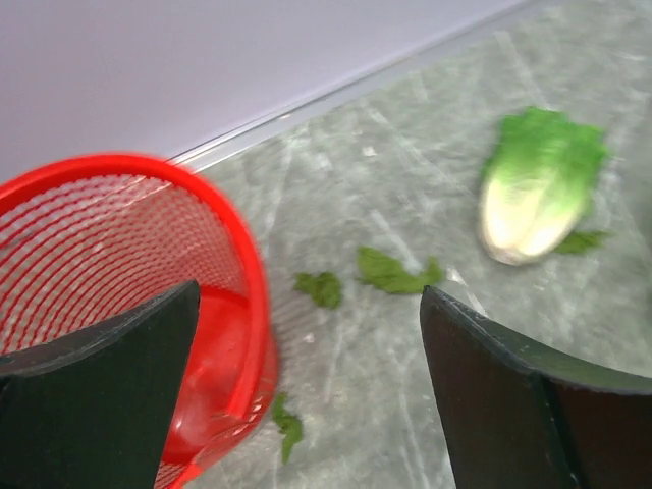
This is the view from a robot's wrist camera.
> In three-dimensional space, how far apart are the surface at column 362, row 144 and the surface at column 300, row 442?
A. 8.7 centimeters
B. 17.8 centimeters
C. 36.6 centimeters
D. 75.4 centimeters
C
> Could you estimate how much farther the surface at column 362, row 144 is from the camera than the surface at column 19, row 440?
A. 23.2 centimeters
B. 93.2 centimeters
C. 186.6 centimeters
D. 46.5 centimeters
D
> Please estimate how far the surface at column 618, row 249 lies from the surface at column 19, row 440.
A. 53.8 centimeters
B. 25.2 centimeters
A
> Distance, the surface at column 528, row 185 to the surface at column 625, row 255?
A. 7.4 centimeters
B. 34.6 centimeters
C. 16.0 centimeters
D. 75.1 centimeters
C
